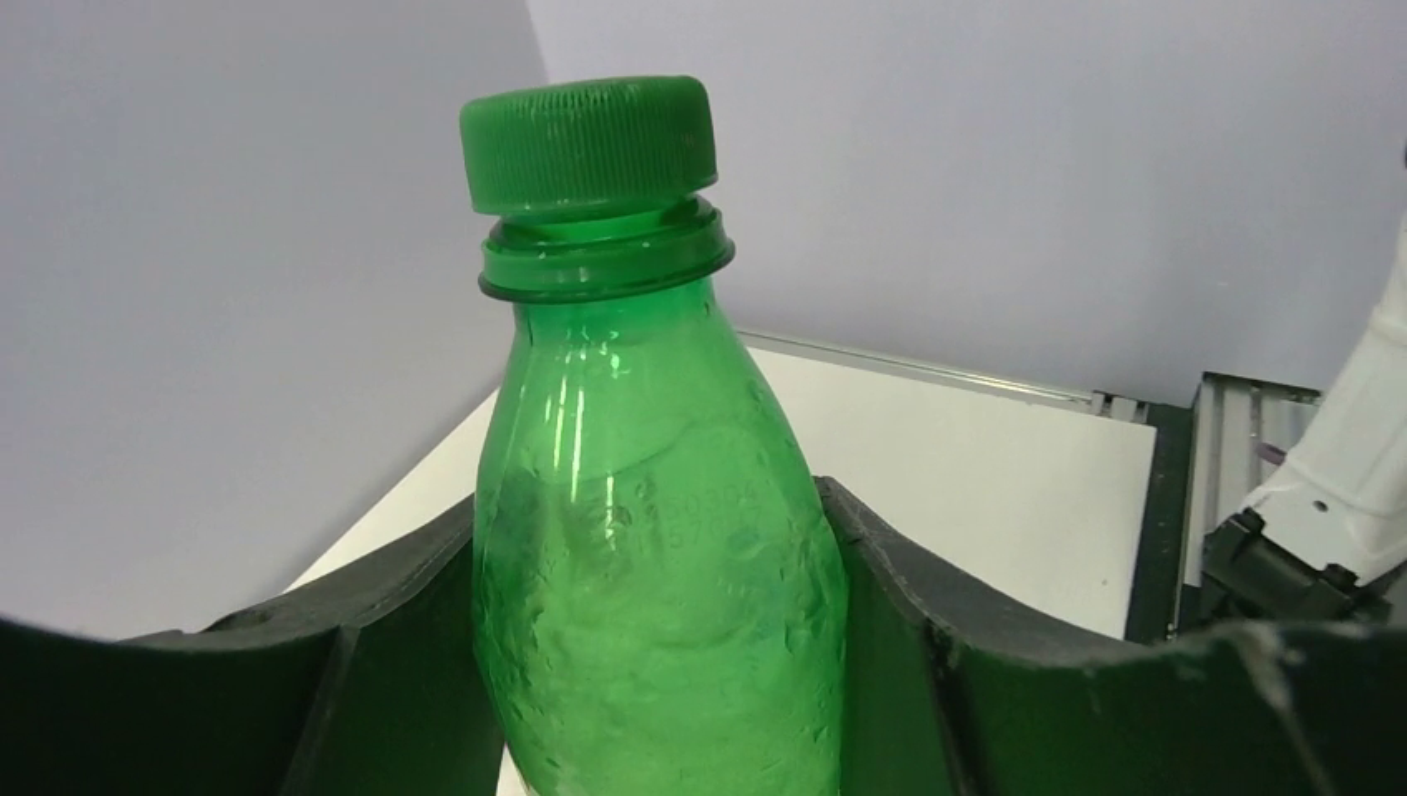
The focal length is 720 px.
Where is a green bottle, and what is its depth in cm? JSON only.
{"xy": [661, 579], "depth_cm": 8.4}
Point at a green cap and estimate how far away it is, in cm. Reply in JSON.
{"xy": [598, 145], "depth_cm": 7.2}
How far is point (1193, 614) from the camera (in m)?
0.52
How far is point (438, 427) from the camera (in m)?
0.83
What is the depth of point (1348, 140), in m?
0.54
